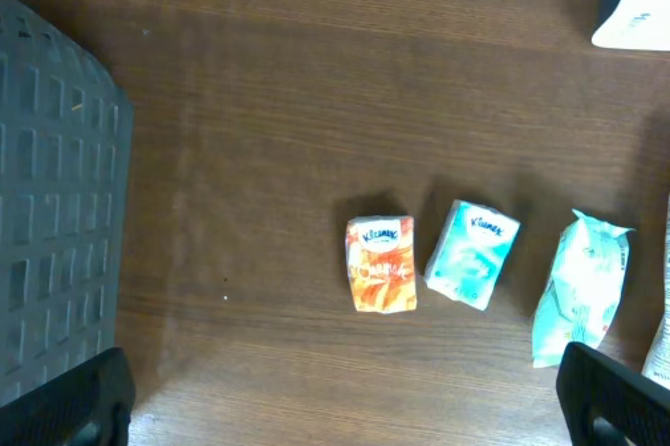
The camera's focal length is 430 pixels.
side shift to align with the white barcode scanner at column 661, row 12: right by 21.9 cm
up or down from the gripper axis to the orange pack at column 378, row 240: down
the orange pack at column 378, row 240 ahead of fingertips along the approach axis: 23.2 cm
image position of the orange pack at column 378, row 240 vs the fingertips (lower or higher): higher
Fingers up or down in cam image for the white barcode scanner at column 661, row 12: up
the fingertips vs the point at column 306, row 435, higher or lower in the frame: higher
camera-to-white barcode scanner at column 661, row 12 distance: 29.9 cm
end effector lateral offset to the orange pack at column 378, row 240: right by 2.4 cm
